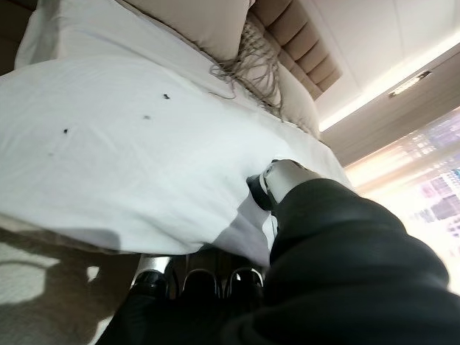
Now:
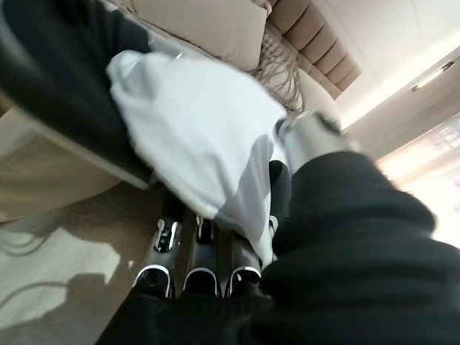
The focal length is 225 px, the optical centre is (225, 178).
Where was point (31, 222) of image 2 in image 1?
out of view
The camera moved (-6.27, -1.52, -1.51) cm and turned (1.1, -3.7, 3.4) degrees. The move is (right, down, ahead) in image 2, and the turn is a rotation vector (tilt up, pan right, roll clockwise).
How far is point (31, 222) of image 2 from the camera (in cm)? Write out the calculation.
Match in image 1: out of view, so can't triangulate
Estimated depth ≈ 27.8 cm
